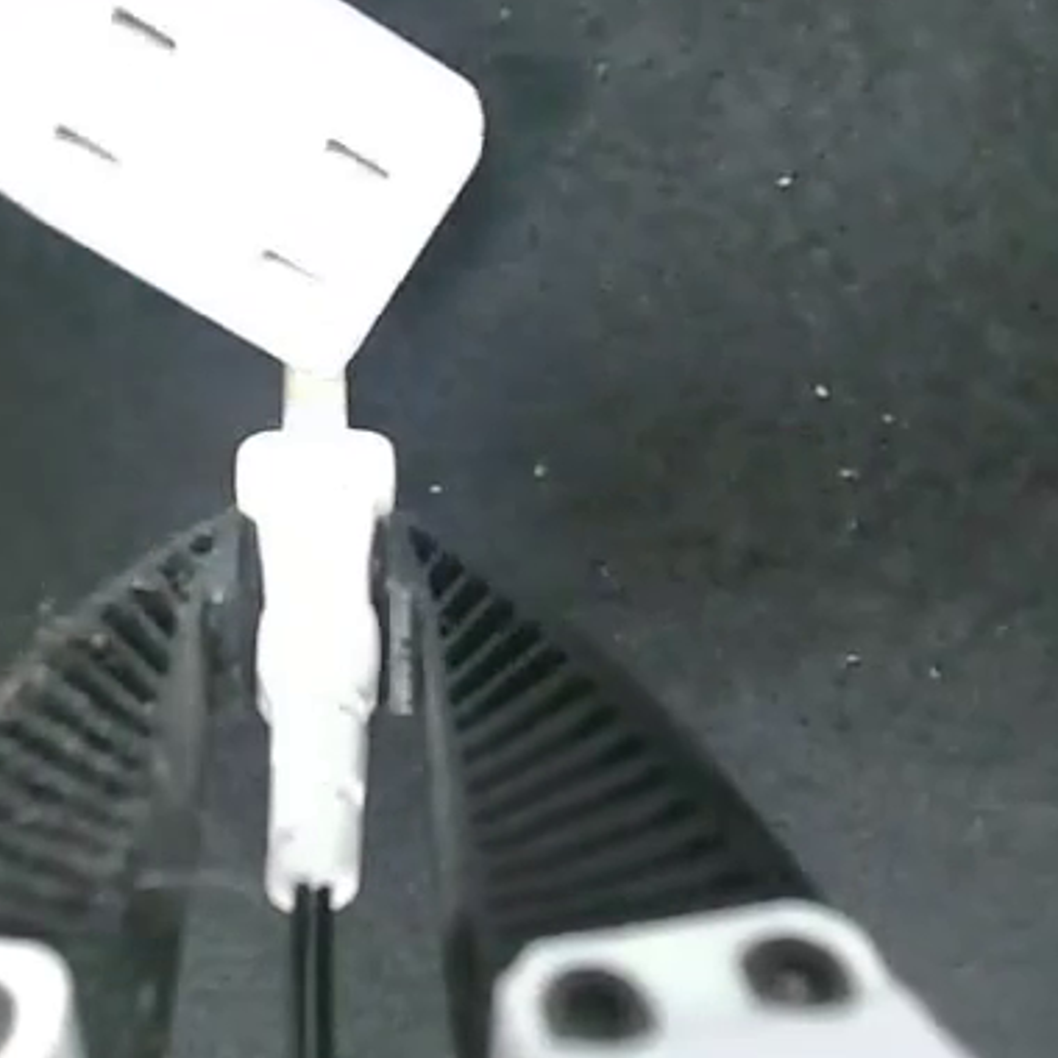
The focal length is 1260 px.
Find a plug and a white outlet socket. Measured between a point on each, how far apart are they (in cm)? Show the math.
Plug: at (321, 627), depth ≈ 12.2 cm
White outlet socket: at (187, 98), depth ≈ 11.6 cm
Offset in the image plane ≈ 5.1 cm
Depth offset = 12.2 − 11.6 = 0.6 cm
Total distance = √(offset in the image plane² + depth offset²) = √(5.1² + 0.6²) = 5.1 cm
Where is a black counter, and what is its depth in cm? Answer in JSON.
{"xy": [956, 157], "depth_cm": 12.8}
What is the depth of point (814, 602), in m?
0.153
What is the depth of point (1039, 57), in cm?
12.3
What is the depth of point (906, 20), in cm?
12.2
